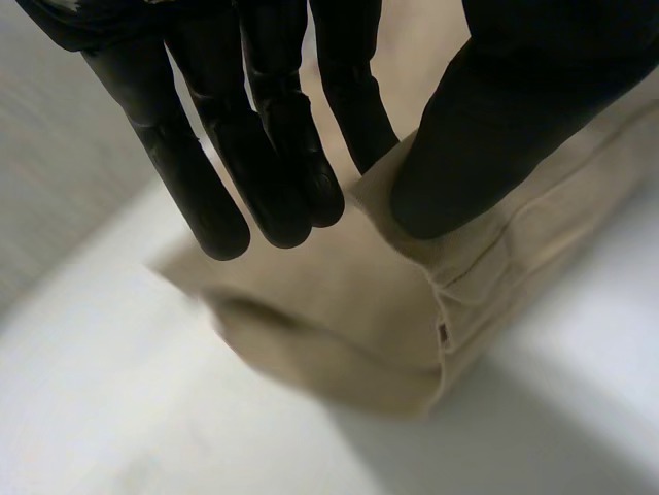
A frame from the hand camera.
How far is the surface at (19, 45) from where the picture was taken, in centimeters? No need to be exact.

58 centimeters

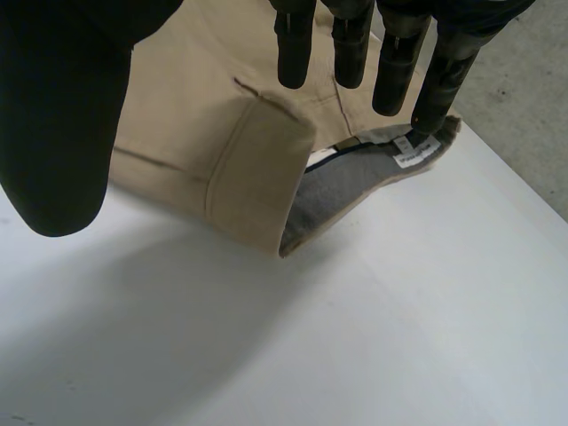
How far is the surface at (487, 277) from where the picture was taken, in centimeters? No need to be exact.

33 centimeters

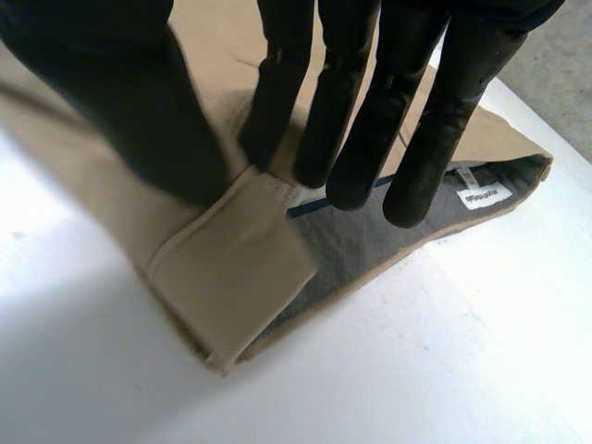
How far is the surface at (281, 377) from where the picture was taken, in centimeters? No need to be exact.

13 centimeters

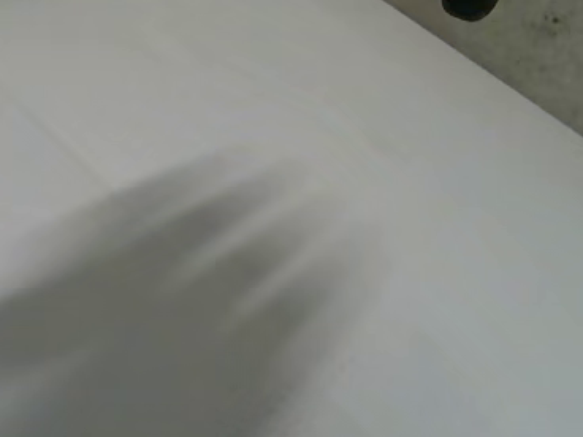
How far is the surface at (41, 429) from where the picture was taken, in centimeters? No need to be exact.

16 centimeters

